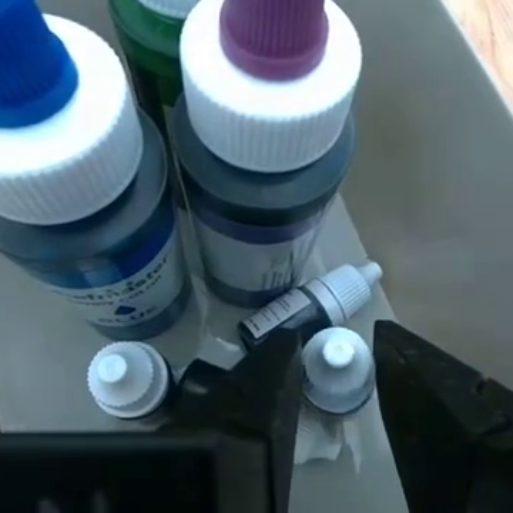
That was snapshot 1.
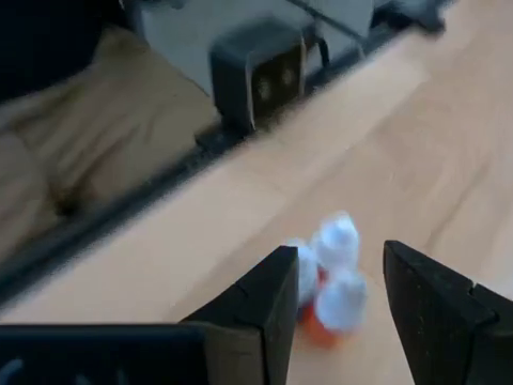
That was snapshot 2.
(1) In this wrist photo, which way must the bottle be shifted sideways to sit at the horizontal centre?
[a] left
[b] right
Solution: [a] left
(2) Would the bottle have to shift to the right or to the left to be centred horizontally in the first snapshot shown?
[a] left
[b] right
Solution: [b] right
